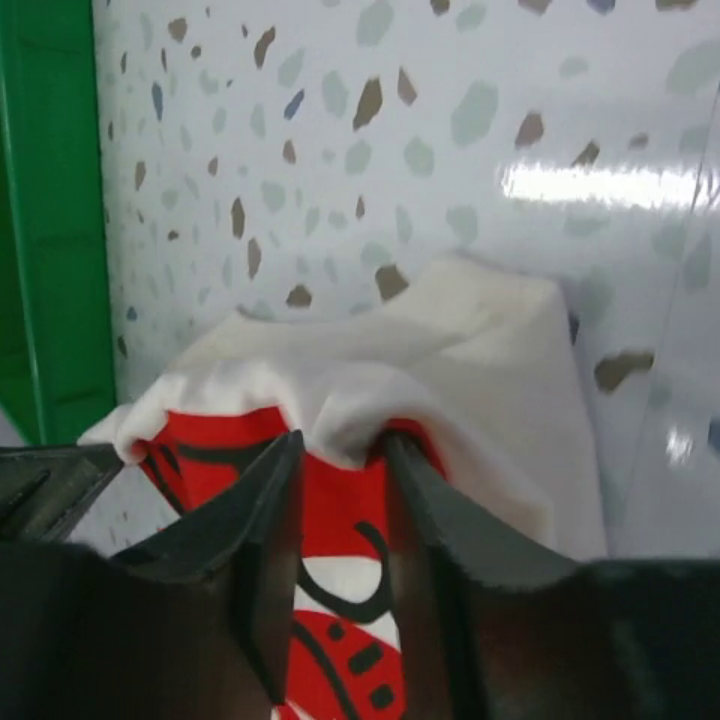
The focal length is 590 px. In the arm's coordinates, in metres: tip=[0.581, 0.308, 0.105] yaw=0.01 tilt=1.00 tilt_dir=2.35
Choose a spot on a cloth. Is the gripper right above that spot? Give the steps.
Cloth: pixel (461, 363)
Spot straight below the gripper: (342, 440)
Gap right in the image ≈ 0.000 m
Gap up in the image ≈ 0.013 m
Image right, in the arm's axes = (cos(yaw), sin(yaw)) = (cos(0.01), sin(0.01)) = (1.000, 0.010)
Image up, in the arm's axes = (-sin(yaw), cos(yaw)) = (-0.010, 1.000)
Move = gap right × image right + gap up × image up = 0.000 × (1.000, 0.010) + 0.013 × (-0.010, 1.000) = (0.000, 0.013) m
Target = tip + move = (0.581, 0.308) + (0.000, 0.013) = (0.581, 0.321) m
Distance to move = √(0.000² + 0.013²) = 0.013 m
Lined up (within 0.02 m)? 0.013 < 0.02, so yes
